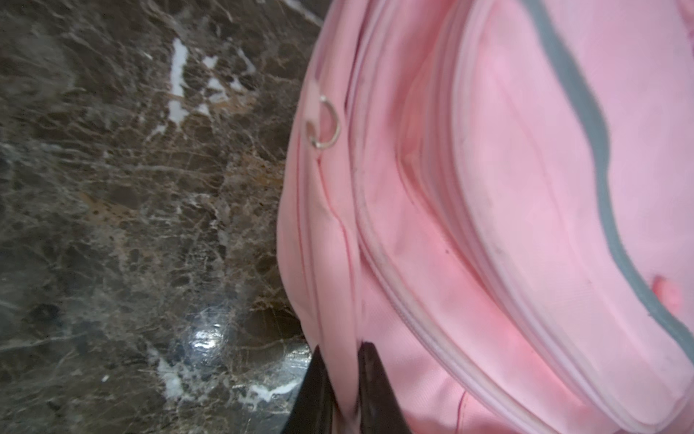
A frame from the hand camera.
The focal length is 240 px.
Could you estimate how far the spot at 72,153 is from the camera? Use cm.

10.7

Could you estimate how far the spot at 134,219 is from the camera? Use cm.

11.3

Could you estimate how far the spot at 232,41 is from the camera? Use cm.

12.4

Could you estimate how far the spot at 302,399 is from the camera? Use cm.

6.6

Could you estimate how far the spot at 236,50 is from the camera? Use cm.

12.4

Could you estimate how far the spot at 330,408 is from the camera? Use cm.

7.0

